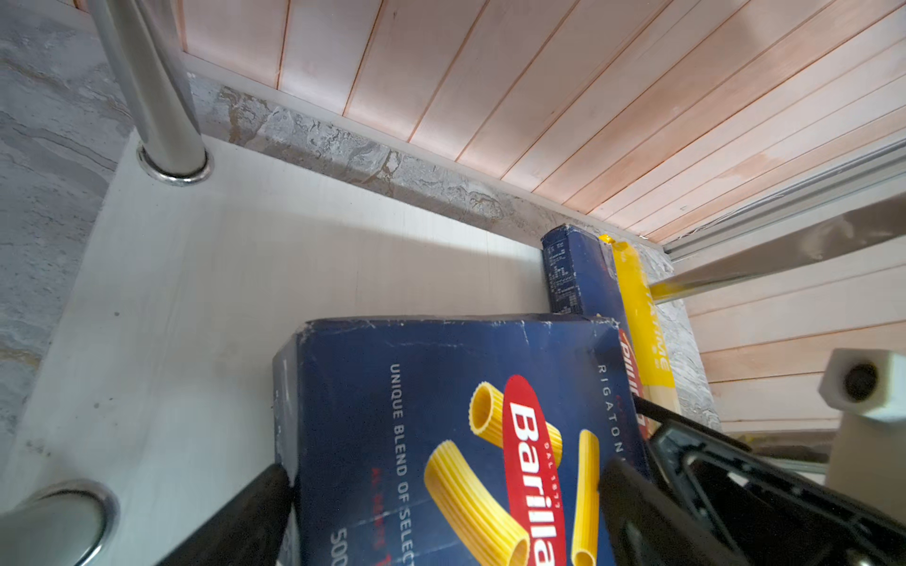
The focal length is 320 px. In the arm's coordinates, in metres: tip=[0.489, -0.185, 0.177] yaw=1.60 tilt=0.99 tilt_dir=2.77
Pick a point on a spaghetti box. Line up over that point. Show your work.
Spaghetti box: at (451, 431)
Going straight down, the gripper lands at: (407, 469)
Error right in the image: about 0.019 m
Error up in the image: about 0.012 m
Image right, in the arm's axes = (cos(yaw), sin(yaw)) = (cos(1.60), sin(1.60)) = (-0.029, 1.000)
Image up, in the arm's axes = (-sin(yaw), cos(yaw)) = (-1.000, -0.029)
Move = error right * image right + error up * image up = 0.019 * (-0.029, 1.000) + 0.012 * (-1.000, -0.029) = (-0.013, 0.019) m
Goal = tip + move = (0.489, -0.185) + (-0.013, 0.019) = (0.476, -0.166) m
Distance to move = sqrt((-0.013)^2 + 0.019^2) = 0.023 m
Lined up already (within 0.02 m)? 0.023 >= 0.02, so no
